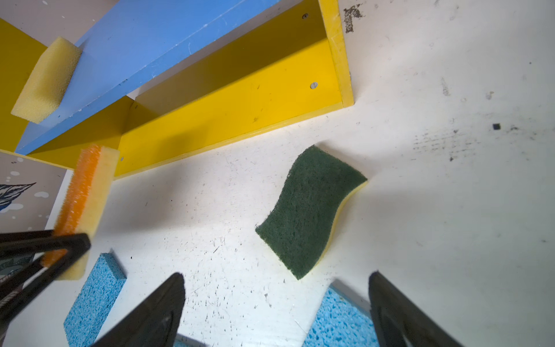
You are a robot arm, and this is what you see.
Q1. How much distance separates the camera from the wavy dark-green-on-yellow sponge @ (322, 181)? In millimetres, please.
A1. Its depth is about 196 mm.

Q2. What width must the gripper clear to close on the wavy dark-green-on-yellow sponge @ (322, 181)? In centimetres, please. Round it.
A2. Maybe 6 cm.

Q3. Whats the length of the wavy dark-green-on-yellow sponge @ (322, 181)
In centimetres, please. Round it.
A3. Around 11 cm long.

